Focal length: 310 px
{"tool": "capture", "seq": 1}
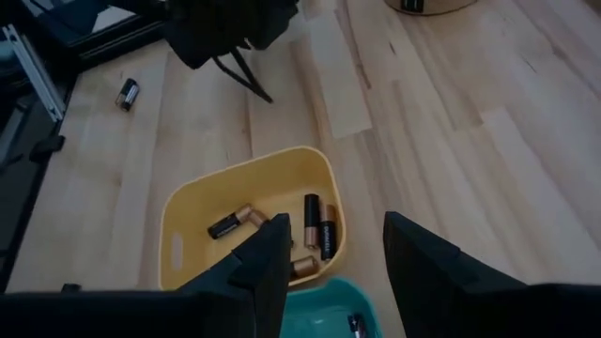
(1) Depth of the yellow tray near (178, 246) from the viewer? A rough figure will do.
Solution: 11 inches
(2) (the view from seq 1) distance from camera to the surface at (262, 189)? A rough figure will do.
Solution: 12 inches
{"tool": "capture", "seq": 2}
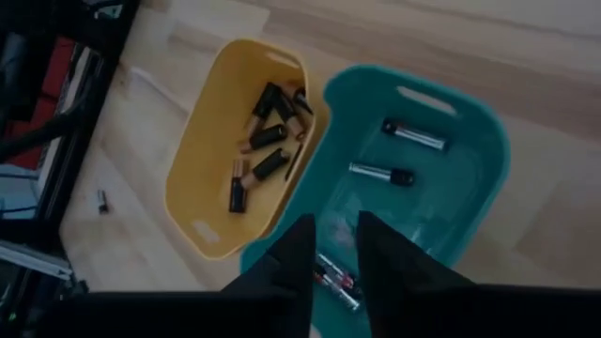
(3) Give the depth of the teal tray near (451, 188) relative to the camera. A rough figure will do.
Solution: 7 inches
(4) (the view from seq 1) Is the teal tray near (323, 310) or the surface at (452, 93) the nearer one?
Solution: The teal tray near (323, 310)
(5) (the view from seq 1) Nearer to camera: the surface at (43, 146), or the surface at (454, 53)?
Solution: The surface at (454, 53)
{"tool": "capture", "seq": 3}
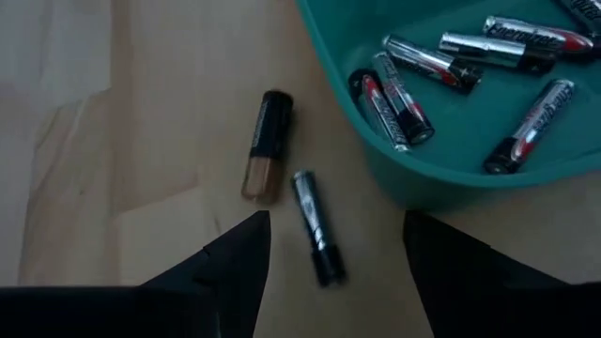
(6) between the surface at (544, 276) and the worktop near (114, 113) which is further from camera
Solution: The worktop near (114, 113)
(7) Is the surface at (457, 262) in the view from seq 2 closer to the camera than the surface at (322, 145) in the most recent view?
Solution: No
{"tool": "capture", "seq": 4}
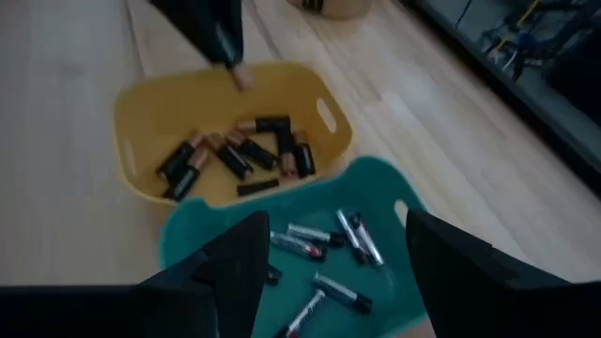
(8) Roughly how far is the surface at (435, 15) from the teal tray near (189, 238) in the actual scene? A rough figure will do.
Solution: 18 inches
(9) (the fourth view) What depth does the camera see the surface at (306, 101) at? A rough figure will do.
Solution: 10 inches
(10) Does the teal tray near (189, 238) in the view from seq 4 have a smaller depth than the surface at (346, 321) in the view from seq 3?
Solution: No
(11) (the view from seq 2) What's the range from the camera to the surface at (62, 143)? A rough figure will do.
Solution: 21 inches
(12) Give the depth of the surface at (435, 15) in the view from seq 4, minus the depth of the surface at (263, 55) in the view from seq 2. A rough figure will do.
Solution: 8 inches
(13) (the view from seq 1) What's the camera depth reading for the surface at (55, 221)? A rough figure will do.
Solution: 15 inches
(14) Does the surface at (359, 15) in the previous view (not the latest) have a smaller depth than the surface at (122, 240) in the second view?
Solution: Yes
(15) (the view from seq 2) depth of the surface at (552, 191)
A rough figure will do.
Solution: 6 inches
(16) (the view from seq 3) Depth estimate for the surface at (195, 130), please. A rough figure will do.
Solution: 6 inches
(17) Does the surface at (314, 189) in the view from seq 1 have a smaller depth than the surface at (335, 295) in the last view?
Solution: No
